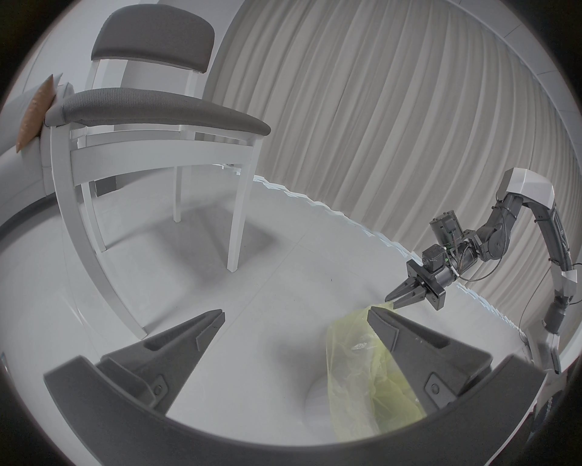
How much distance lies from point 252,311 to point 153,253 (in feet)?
1.30

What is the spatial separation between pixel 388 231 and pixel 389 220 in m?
0.09

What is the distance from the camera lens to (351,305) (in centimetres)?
54.5

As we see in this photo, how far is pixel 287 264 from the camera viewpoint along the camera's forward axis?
631 millimetres

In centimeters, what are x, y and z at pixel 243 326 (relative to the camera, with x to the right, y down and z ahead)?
(-12.5, 24.4, 36.6)

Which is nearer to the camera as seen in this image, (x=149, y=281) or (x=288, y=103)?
(x=149, y=281)

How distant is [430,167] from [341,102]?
0.87 m

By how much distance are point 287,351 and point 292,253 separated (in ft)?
1.35

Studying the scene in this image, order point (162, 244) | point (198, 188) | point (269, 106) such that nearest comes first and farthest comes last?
point (162, 244) < point (198, 188) < point (269, 106)

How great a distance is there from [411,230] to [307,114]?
4.332 ft

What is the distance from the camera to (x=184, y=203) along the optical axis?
738mm

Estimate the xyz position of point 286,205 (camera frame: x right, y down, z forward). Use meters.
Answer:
(-0.033, -0.205, 1.146)

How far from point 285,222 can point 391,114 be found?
3.818 ft

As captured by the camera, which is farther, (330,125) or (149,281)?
(330,125)

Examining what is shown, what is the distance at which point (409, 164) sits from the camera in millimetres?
960

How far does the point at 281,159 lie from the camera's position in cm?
133.9

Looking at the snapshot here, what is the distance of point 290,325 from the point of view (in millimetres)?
411

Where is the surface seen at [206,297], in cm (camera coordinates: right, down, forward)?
(-24.2, 18.0, 39.4)

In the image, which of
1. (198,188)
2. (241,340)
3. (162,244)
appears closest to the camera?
(241,340)

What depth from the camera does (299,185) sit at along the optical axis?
137.8 cm

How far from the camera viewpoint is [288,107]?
1150 mm

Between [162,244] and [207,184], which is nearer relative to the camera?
[162,244]

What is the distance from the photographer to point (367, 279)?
710mm
